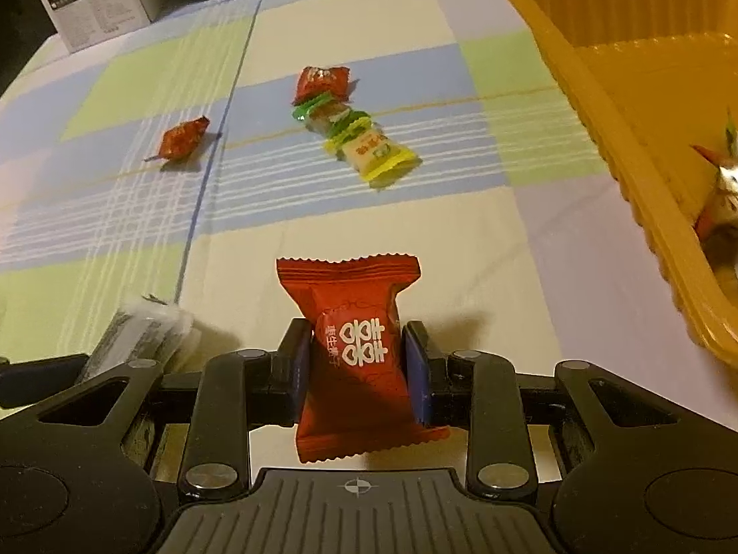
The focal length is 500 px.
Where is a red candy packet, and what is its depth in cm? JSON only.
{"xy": [356, 409], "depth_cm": 12.5}
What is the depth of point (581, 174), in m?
0.227
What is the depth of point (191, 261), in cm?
25.5
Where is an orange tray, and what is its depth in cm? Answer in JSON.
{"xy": [663, 36], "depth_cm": 28.1}
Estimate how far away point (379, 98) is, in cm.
30.9
